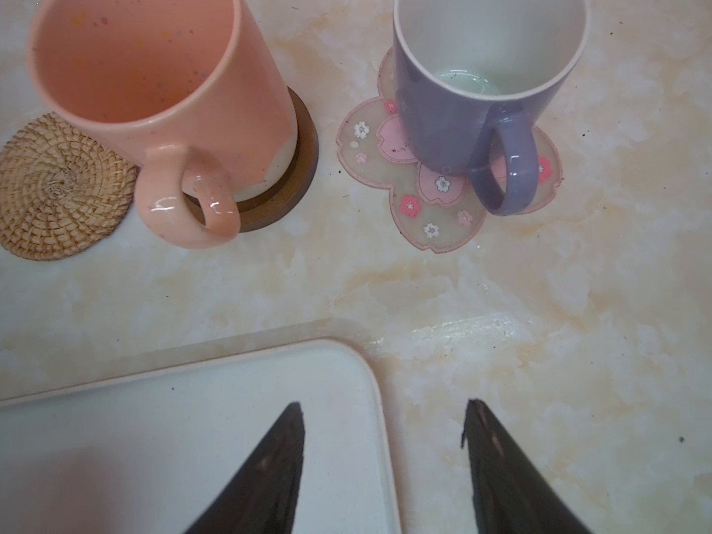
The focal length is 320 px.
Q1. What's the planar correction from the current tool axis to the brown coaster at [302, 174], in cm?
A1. 5.5 centimeters to the left, 3.1 centimeters up

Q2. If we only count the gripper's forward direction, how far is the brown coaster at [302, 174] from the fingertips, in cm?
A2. 14.7 centimeters

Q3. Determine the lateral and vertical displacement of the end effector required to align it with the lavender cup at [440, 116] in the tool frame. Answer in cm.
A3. 2.7 centimeters to the right, 7.1 centimeters up

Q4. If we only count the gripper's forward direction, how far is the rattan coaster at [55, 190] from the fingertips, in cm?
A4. 15.3 centimeters

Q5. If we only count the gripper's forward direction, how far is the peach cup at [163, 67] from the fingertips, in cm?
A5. 14.4 centimeters

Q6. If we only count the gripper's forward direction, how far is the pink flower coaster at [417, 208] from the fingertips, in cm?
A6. 14.0 centimeters

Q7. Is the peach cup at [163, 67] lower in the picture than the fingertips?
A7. no

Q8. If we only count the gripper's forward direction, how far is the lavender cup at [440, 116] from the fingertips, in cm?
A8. 9.7 centimeters

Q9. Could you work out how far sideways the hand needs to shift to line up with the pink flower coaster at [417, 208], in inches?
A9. 0.9 inches to the right

